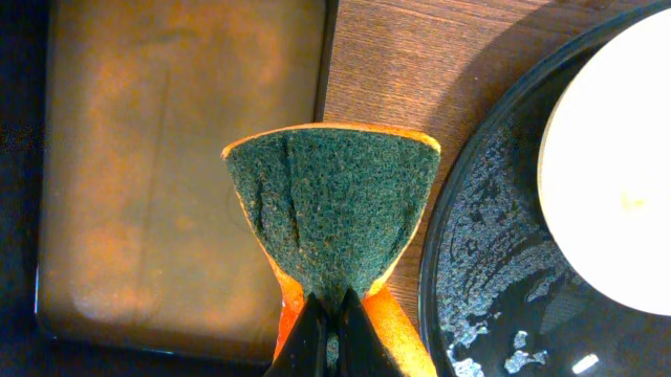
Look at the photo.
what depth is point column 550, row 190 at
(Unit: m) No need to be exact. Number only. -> 0.21
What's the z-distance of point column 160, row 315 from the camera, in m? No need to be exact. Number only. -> 0.23
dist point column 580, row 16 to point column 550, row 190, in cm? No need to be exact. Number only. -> 12
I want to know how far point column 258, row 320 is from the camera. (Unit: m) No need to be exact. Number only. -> 0.23
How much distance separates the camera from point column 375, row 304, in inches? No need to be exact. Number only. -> 4
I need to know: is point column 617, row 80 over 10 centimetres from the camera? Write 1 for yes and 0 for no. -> 1
